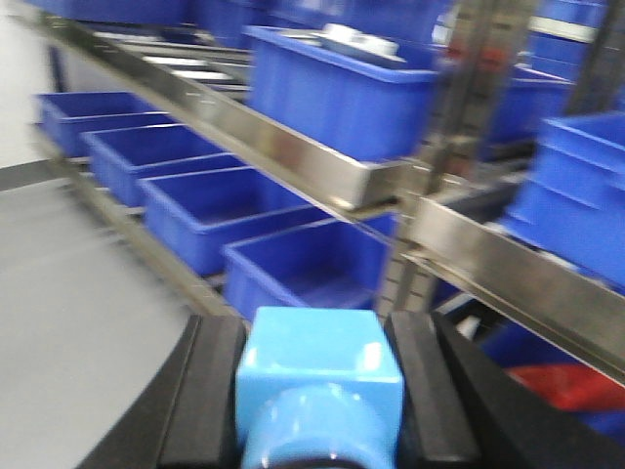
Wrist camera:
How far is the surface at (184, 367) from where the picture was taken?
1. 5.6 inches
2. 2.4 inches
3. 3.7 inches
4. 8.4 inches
3. 3.7 inches

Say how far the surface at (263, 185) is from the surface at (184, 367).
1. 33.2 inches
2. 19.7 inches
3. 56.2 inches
3. 56.2 inches

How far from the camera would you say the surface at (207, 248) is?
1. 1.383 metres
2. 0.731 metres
1. 1.383 metres

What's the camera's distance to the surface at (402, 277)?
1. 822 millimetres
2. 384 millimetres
1. 822 millimetres

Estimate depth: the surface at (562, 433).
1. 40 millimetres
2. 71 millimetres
2. 71 millimetres

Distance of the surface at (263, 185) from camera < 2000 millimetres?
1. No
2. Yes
2. Yes

